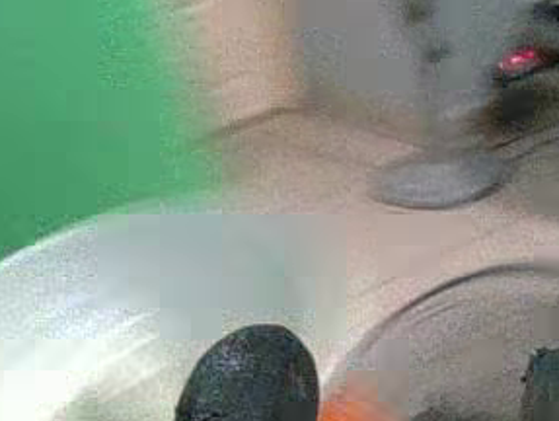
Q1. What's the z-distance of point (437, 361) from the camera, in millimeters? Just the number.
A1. 741

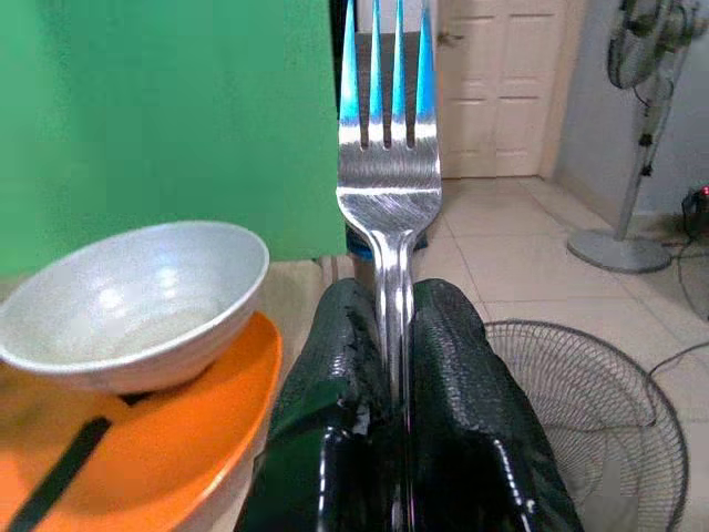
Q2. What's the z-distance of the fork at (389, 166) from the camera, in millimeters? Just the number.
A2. 113

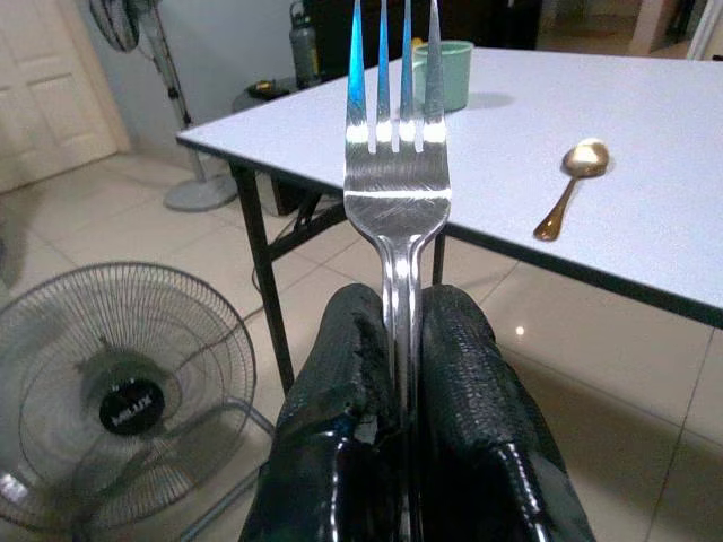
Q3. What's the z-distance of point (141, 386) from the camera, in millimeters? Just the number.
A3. 700

